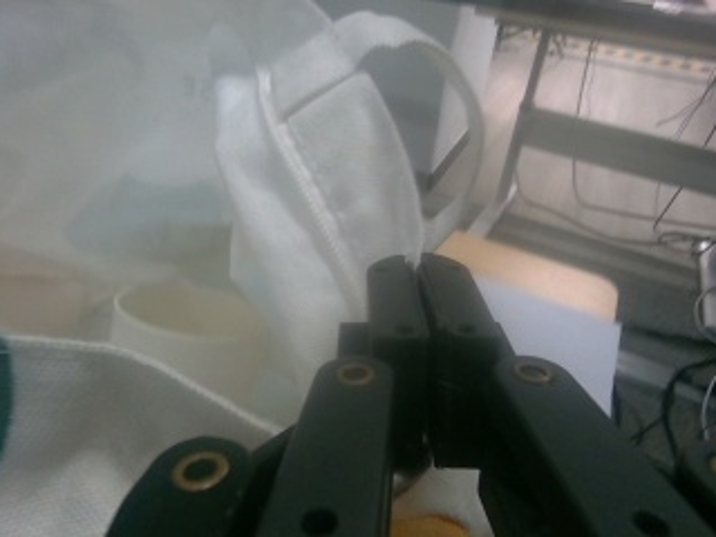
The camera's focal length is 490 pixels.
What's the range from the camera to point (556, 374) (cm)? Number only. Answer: 7.0
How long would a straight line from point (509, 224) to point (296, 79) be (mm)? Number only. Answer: 1747
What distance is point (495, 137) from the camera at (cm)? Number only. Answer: 239.3
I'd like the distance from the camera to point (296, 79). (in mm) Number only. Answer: 122
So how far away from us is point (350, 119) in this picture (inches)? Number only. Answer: 4.8
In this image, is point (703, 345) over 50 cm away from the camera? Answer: Yes.
